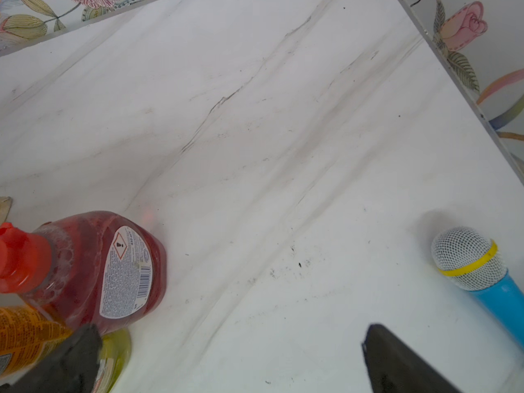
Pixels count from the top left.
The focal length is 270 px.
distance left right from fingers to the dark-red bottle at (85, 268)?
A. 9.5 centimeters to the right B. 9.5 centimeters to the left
B

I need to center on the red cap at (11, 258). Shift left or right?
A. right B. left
B

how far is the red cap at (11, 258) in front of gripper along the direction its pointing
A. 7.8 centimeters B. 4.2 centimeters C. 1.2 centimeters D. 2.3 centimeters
B

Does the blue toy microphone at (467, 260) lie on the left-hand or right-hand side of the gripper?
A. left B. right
B

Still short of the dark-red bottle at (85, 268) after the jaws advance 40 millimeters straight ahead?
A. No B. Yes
B

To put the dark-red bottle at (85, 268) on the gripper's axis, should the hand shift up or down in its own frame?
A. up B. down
B

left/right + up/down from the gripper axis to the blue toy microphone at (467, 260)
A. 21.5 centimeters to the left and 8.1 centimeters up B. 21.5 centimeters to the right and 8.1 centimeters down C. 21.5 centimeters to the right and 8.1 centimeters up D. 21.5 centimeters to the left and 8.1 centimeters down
B

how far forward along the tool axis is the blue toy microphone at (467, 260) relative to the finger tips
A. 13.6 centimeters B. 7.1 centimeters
A

